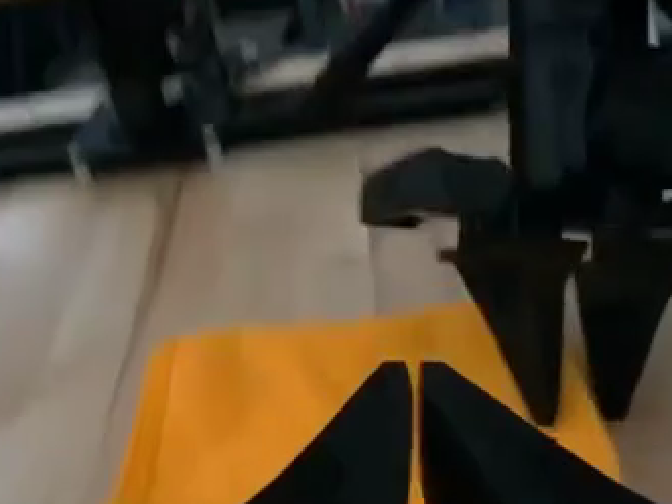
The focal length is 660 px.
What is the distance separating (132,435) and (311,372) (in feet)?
0.28

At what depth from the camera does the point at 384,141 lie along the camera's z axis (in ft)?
1.69

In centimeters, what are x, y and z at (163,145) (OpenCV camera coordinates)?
(-13.6, -8.3, 52.9)

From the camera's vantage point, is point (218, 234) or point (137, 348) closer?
point (137, 348)

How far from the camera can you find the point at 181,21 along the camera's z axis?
509 mm

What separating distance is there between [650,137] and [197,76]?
1.329ft

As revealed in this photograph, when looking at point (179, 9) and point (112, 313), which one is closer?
point (112, 313)

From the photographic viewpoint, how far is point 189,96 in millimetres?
550

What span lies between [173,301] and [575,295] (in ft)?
0.74

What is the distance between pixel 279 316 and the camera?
364 millimetres

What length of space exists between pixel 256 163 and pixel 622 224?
1.041 feet

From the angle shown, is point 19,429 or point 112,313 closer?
point 19,429

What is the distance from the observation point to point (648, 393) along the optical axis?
0.28 meters

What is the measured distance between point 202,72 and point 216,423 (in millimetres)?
341

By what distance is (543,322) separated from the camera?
244mm

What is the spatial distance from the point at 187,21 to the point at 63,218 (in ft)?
0.58

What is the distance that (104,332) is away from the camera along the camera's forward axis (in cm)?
37.4

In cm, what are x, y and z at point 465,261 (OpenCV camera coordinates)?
(5.3, 0.4, 26.7)

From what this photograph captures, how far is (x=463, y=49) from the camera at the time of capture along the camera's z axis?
23.36 inches

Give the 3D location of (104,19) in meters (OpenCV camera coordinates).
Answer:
(-0.163, -0.164, 0.479)

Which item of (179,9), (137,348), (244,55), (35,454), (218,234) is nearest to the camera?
(35,454)

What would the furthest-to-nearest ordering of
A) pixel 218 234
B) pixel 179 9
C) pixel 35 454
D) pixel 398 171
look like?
pixel 179 9
pixel 218 234
pixel 35 454
pixel 398 171

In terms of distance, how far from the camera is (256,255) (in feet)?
1.37
